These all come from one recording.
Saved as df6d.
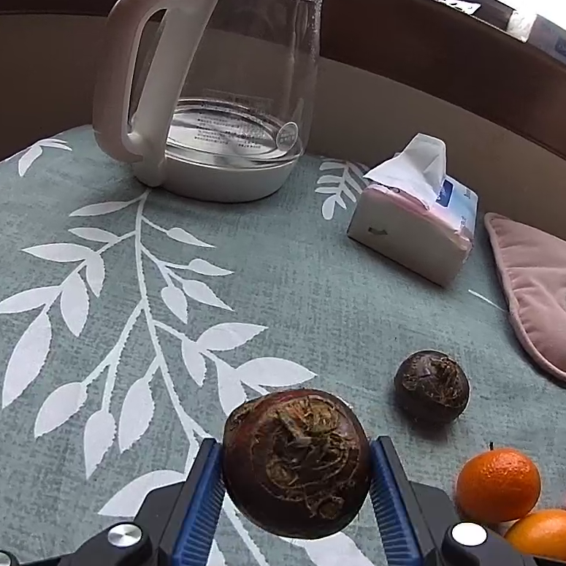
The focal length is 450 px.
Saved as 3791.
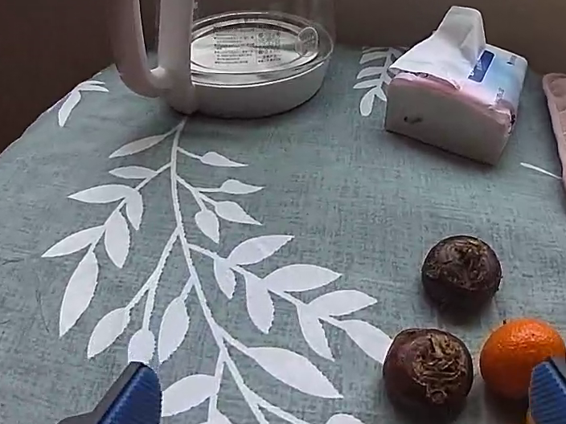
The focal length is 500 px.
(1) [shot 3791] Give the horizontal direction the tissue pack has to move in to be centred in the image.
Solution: Left
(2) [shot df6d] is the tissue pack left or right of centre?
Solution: Right
